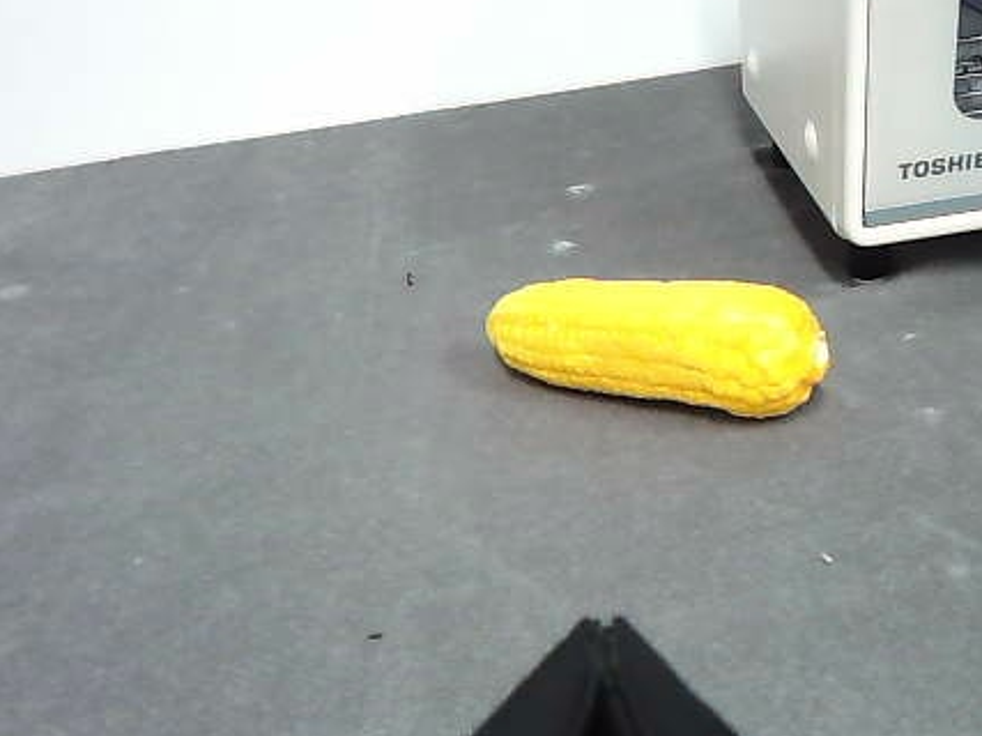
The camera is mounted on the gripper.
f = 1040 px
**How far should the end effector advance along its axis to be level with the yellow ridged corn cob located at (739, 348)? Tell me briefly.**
About 226 millimeters.

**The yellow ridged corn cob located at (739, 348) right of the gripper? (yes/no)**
Yes

